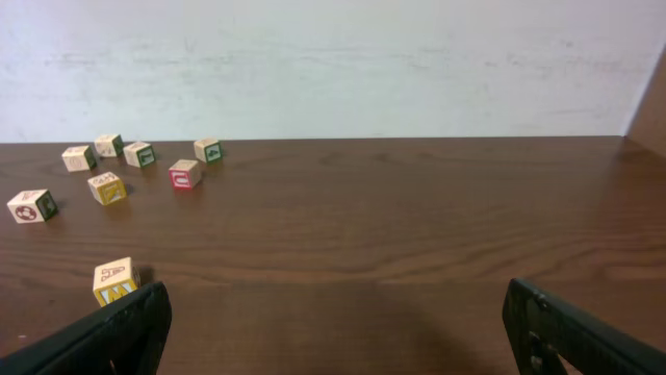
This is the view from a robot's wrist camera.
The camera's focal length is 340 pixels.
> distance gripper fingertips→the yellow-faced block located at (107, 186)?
around 17.3 inches
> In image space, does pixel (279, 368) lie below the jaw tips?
yes
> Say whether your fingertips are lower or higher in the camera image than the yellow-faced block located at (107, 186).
lower
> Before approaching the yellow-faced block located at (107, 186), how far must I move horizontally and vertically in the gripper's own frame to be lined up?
11.3 inches to the left, 4.3 inches down
